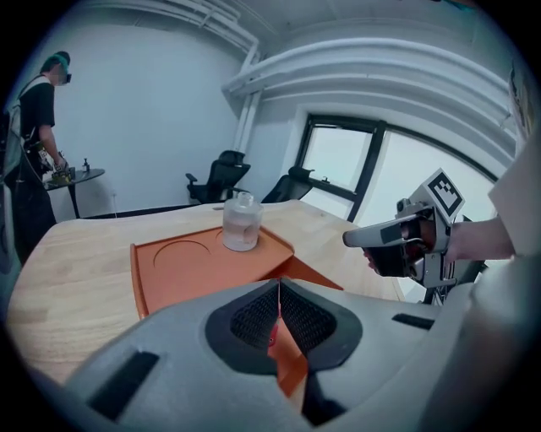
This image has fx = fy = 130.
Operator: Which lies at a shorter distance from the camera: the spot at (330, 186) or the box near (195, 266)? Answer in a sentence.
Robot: The box near (195, 266) is closer to the camera.
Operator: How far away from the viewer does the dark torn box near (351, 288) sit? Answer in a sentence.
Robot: No dark torn box in view, so I can't say.
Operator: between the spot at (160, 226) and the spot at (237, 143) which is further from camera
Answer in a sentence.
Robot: The farther one is the spot at (237, 143).
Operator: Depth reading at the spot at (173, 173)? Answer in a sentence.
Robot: It's about 4.9ft away.
